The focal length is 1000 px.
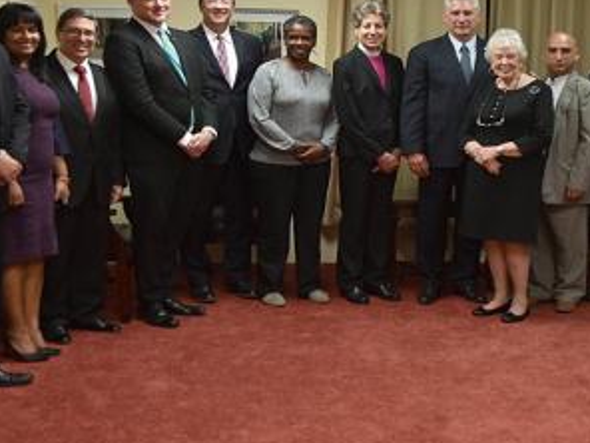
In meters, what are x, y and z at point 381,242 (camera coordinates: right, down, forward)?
(0.47, 0.11, 5.43)

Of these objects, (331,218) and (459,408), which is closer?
(459,408)

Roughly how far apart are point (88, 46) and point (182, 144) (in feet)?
2.03

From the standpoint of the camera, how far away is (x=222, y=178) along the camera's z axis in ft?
17.8

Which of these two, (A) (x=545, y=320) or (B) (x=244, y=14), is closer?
(A) (x=545, y=320)

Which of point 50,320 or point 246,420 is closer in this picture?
point 246,420

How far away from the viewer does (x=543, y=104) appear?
4673 mm

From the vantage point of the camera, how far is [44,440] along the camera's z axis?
3.51 metres

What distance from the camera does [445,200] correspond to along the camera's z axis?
206 inches

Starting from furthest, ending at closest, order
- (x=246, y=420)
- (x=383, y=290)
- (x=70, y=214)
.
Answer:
1. (x=383, y=290)
2. (x=70, y=214)
3. (x=246, y=420)

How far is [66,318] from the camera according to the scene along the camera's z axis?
15.7ft

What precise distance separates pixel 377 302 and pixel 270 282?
0.58 metres

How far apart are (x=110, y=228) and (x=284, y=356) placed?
4.16 feet

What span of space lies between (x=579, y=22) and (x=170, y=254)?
3.43 metres

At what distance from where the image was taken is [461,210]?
5.01 meters

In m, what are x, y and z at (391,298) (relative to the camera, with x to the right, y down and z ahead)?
(0.52, 0.41, 5.35)

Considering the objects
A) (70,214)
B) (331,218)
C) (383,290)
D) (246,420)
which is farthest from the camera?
(331,218)

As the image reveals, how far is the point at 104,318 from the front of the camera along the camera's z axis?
4915 mm

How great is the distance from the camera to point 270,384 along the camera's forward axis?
4047mm

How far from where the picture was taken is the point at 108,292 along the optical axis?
18.4ft

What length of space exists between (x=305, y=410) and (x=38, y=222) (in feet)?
4.29

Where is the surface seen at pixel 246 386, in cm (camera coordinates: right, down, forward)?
(-18, 65, 403)

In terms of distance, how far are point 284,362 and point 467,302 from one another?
1370mm
